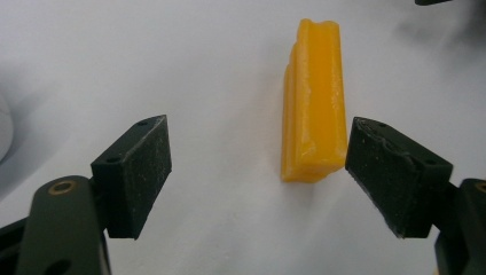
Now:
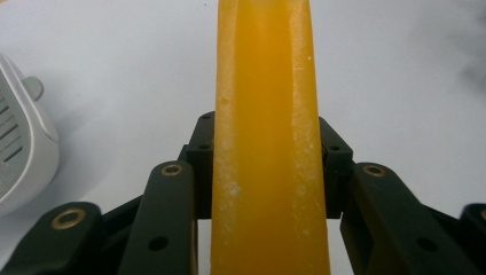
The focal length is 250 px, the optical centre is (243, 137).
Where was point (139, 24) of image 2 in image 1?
[92, 14]
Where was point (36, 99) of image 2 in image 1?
out of view
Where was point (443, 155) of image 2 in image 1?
[381, 103]
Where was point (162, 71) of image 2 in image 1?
[113, 52]
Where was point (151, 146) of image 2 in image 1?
[103, 117]
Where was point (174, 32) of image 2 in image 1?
[125, 18]
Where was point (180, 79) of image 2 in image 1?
[130, 58]
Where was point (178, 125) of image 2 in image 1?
[128, 98]
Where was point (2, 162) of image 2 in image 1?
out of view
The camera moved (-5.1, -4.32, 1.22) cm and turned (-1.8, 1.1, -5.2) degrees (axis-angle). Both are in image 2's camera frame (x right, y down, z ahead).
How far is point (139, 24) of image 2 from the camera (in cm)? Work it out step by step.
In image 1: (92, 14)
Lens distortion: small
With the camera's turn undone = (92, 14) rotated by (1.8, -1.1, 5.2) degrees = (95, -11)
Shift in x = 95 - 139 = -44 px
Pixels from centre = 95 - 243 = -148 px
Depth = (focal length * move right - pixels from centre * move ahead) / shift = (250 * (-5.1) - (-148) * 1.22) / (-44) = (-1275 - (-180.56)) / (-44) = -1094.44 / (-44) = 24.9 cm
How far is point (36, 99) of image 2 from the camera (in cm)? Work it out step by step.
In image 1: out of view, so can't triangulate
Depth ≈ 16.9 cm
